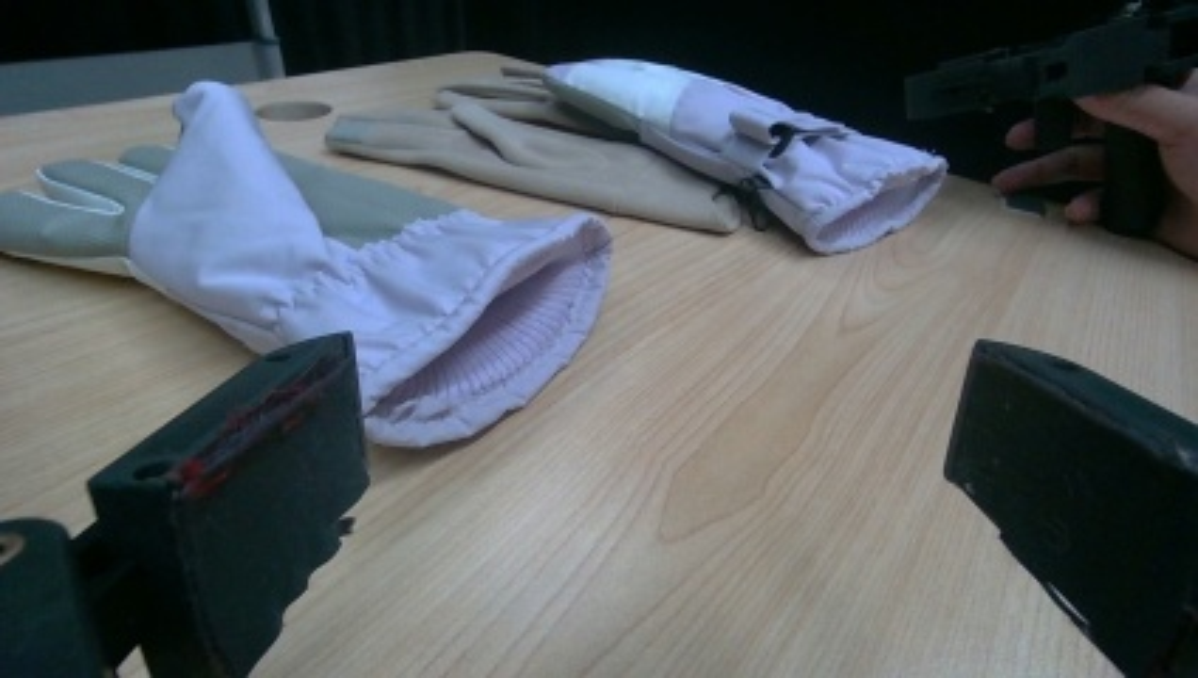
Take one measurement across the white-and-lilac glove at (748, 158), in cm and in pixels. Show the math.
True size ≈ 23.0 cm
Opposite edges: (552, 89), (912, 216)
Size in pixels = √((912 − 552)² + (216 − 89)²) = 382 px
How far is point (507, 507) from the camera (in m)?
0.160
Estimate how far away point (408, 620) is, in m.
0.133
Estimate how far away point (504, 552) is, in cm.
14.9
